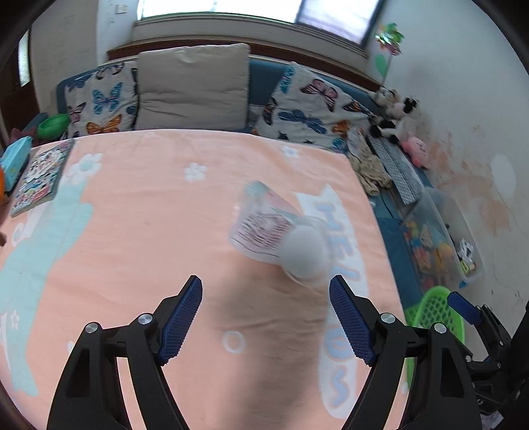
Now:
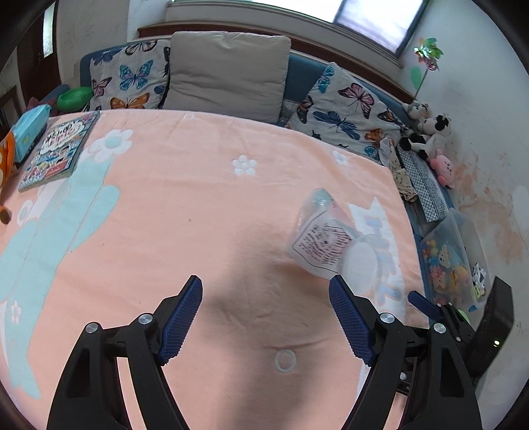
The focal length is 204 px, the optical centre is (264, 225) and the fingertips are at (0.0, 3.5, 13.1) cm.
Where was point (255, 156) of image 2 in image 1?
[205, 162]
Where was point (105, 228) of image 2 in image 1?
[83, 238]
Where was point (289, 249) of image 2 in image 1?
[228, 238]
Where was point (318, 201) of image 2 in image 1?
[249, 191]
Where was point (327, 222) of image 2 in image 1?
[261, 210]
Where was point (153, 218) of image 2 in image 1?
[119, 225]
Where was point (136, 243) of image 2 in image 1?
[107, 247]
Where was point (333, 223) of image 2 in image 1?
[270, 210]
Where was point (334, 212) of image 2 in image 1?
[272, 201]
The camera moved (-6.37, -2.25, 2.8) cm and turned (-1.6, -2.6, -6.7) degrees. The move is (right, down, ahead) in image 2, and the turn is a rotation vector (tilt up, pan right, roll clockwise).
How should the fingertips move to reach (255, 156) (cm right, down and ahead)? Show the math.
In image 1: (205, 162)
Lens distortion: too large to triangulate
Estimated depth ≈ 32.6 cm
Right of the camera ≈ -1.4 cm
Down from the camera ≈ -11.3 cm
Offset = (right, down, depth) - fingertips = (-1.4, -11.3, 32.6) - (0.0, 3.5, 13.1) = (-1.4, -14.8, 19.5) cm
Is that point where the fingertips would close? no
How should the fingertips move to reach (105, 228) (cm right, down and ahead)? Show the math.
In image 1: (83, 238)
Lens distortion: too large to triangulate
Estimated depth ≈ 20.7 cm
Right of the camera ≈ -20.7 cm
Down from the camera ≈ 0.4 cm
Offset = (right, down, depth) - fingertips = (-20.7, 0.4, 20.7) - (0.0, 3.5, 13.1) = (-20.7, -3.1, 7.6) cm
Is that point where the fingertips would close? no
